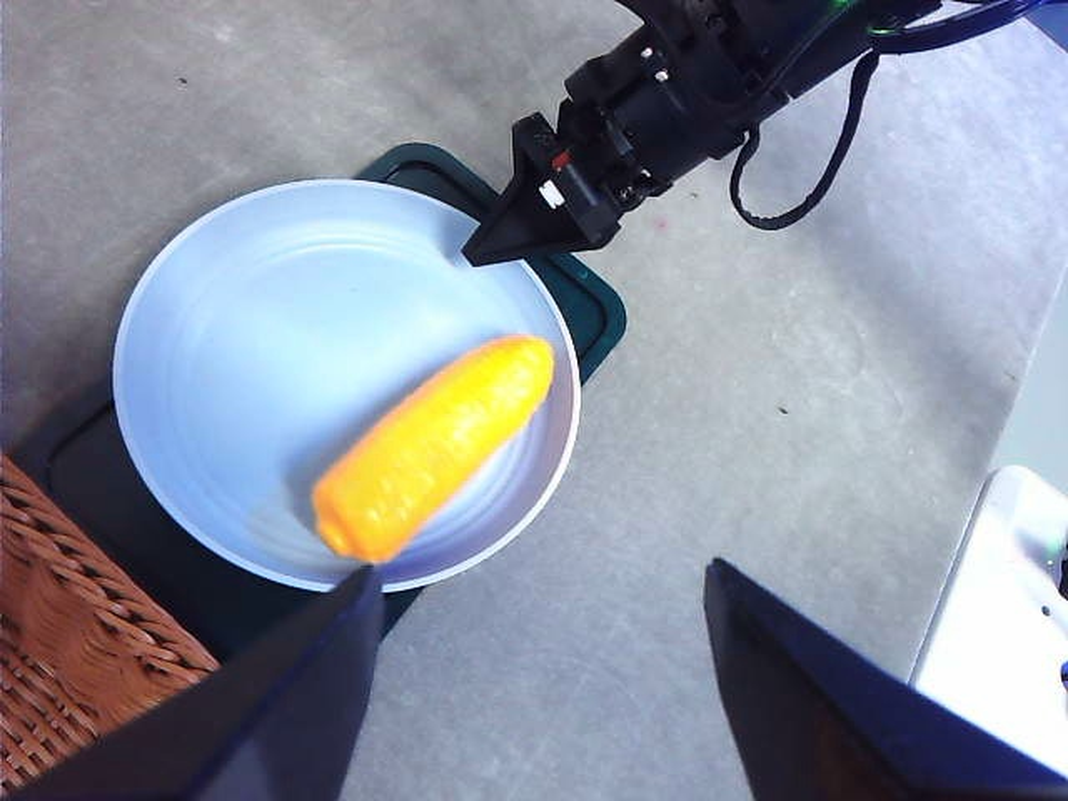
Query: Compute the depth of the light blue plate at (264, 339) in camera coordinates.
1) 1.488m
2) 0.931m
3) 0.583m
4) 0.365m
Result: 4) 0.365m
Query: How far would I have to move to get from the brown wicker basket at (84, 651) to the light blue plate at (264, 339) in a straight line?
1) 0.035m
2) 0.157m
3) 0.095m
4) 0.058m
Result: 2) 0.157m
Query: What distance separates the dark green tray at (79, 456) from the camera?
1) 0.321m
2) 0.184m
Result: 1) 0.321m
